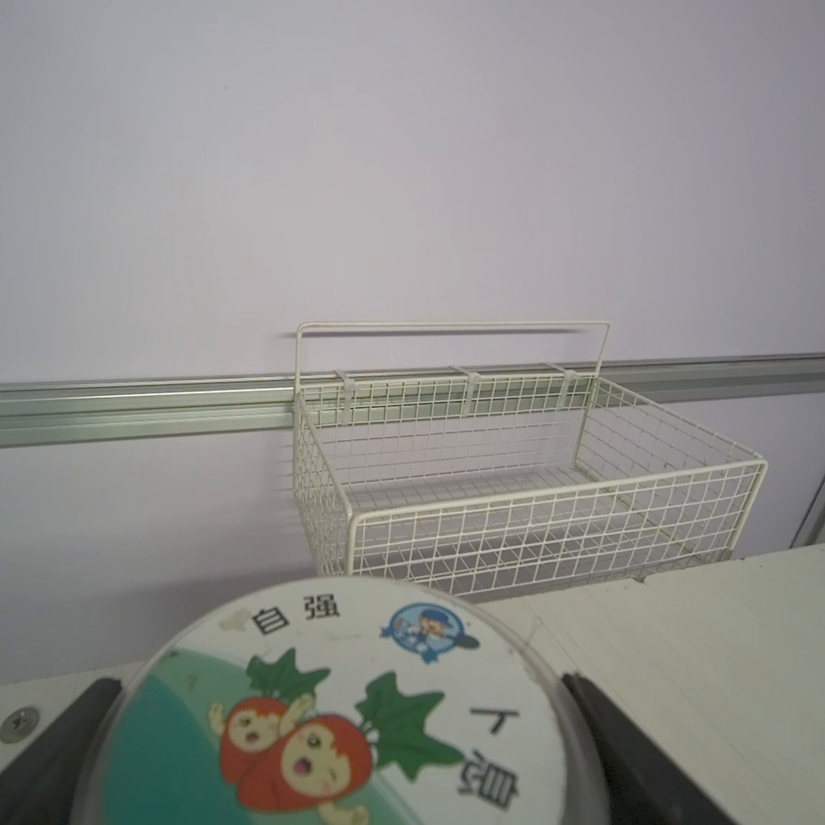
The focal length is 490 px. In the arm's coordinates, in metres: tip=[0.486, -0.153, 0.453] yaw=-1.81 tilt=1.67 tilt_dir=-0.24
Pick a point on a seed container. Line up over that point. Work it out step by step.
Seed container: pixel (338, 723)
Going straight down, the gripper lands at: (345, 706)
Error right in the image: about -0.002 m
Error up in the image: about -0.016 m
Image right, in the arm's axes = (cos(yaw), sin(yaw)) = (cos(-1.81), sin(-1.81)) = (-0.237, -0.972)
Image up, in the arm's axes = (-sin(yaw), cos(yaw)) = (0.972, -0.237)
Move = error right * image right + error up * image up = -0.002 * (-0.237, -0.972) + (-0.016) * (0.972, -0.237) = (-0.015, 0.006) m
Goal = tip + move = (0.486, -0.153) + (-0.015, 0.006) = (0.471, -0.147) m
Length of the move = sqrt((-0.015)^2 + 0.006^2) = 0.016 m
Lined up to begin with (within 0.02 m)? 0.016 < 0.02, so yes
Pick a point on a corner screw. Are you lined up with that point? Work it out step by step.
Corner screw: pixel (19, 723)
Going straight down, the gripper lands at: (345, 706)
Error right in the image: about -0.111 m
Error up in the image: about 0.056 m, ignoring height (the point only appears below the landing spot because of the viewpoint)
Image right, in the arm's axes = (cos(yaw), sin(yaw)) = (cos(-1.81), sin(-1.81)) = (-0.237, -0.972)
Image up, in the arm's axes = (-sin(yaw), cos(yaw)) = (0.972, -0.237)
Move = error right * image right + error up * image up = -0.111 * (-0.237, -0.972) + 0.056 * (0.972, -0.237) = (0.081, 0.095) m
Goal = tip + move = (0.486, -0.153) + (0.081, 0.095) = (0.567, -0.058) m
Length of the move = sqrt(0.081^2 + 0.095^2) = 0.125 m
Lined up (within 0.02 m)? 0.125 >= 0.02, so no
